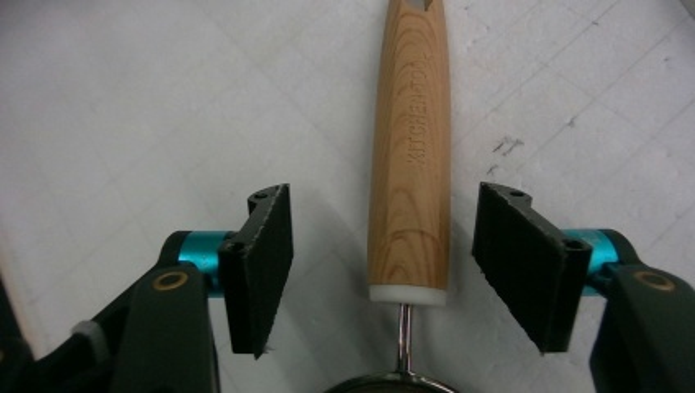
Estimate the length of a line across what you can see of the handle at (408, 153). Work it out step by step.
Actual span ≈ 2.2 cm
Edge pixels: (372, 153), (449, 153)
Span in the image = 449 − 372 = 77 px
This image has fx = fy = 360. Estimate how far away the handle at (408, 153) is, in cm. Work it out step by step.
Distance = focal length × actual span / span in the image = 360 × 2.2 / 77 = 10.3 cm
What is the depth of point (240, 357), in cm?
10.7
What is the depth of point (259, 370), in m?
0.10
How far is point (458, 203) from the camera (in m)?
0.11
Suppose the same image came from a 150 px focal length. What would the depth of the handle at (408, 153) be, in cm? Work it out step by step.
Distance = focal length × actual span / span in the image = 150 × 2.2 / 77 = 4.3 cm
